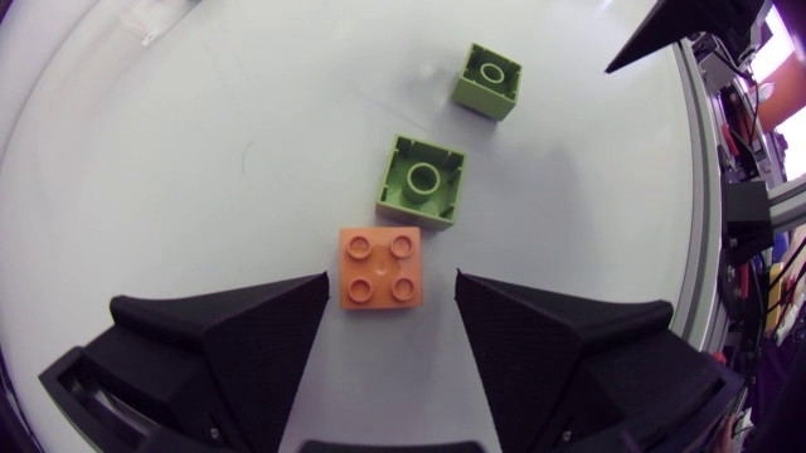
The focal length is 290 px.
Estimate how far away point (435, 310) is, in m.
0.122
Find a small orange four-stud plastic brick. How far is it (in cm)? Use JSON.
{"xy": [380, 267], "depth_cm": 10.4}
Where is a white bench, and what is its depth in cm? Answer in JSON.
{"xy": [189, 162], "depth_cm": 12.9}
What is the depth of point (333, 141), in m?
0.137
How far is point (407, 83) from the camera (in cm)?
14.9
